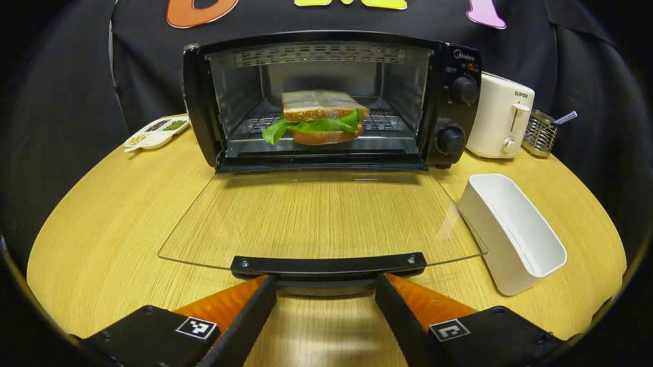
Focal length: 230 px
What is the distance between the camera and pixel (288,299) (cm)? Around 14.7 centimeters.
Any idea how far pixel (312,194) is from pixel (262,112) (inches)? 7.6 inches or so.
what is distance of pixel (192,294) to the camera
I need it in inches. It's 5.6 inches away.
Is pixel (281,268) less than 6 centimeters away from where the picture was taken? Nope
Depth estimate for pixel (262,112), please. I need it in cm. I'd say 33.7 centimeters.
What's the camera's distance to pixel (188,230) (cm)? I'd say 20.0 centimeters.
